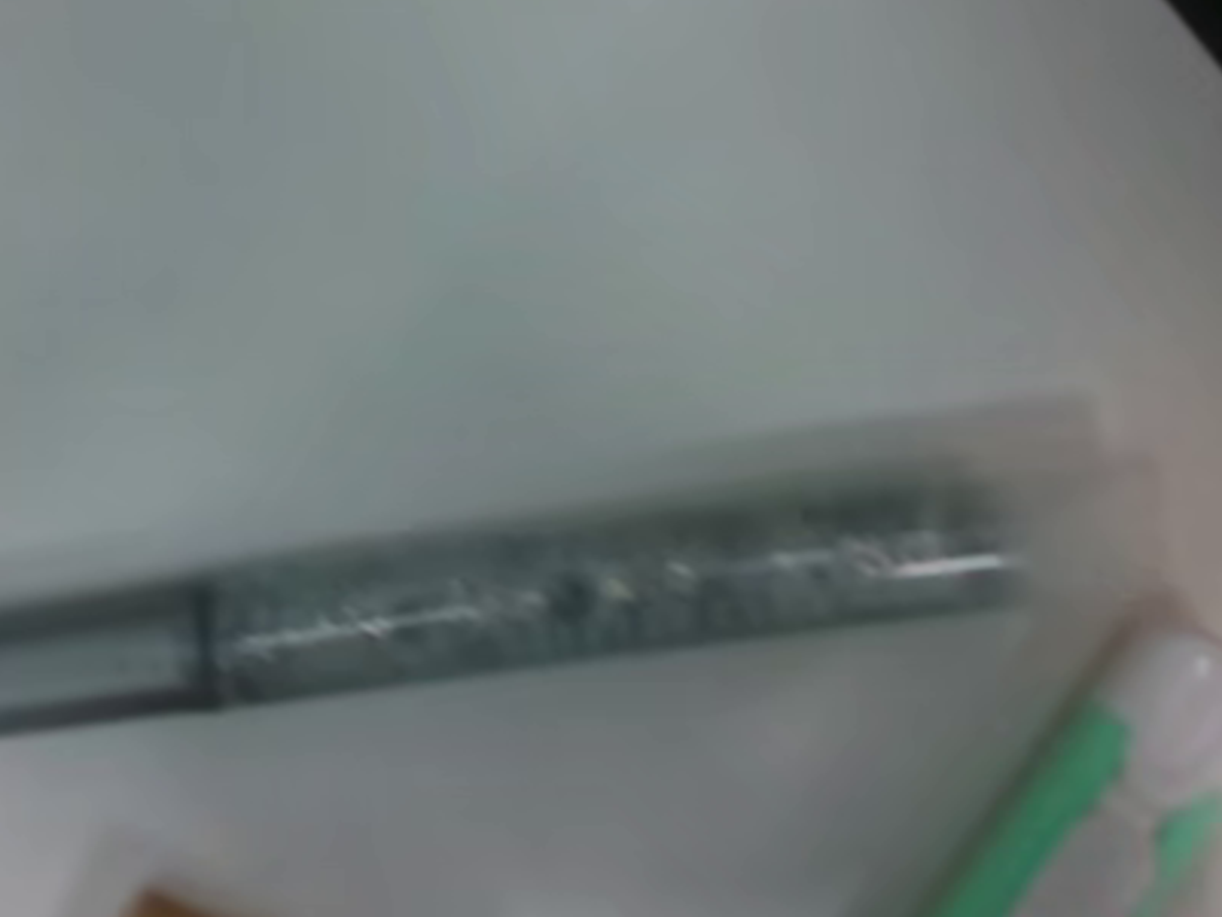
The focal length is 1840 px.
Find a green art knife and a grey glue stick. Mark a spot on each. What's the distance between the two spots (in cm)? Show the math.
Green art knife: pixel (1052, 836), depth ≈ 18.3 cm
Grey glue stick: pixel (565, 592), depth ≈ 18.7 cm
Gap across the image ≈ 5.3 cm
Depth gap = 18.7 − 18.3 = 0.4 cm
Total distance = √(gap across the image² + depth gap²) = √(5.3² + 0.4²) = 5.3 cm
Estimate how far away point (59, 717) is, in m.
0.189
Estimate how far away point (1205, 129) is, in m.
0.199
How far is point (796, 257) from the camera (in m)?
0.199
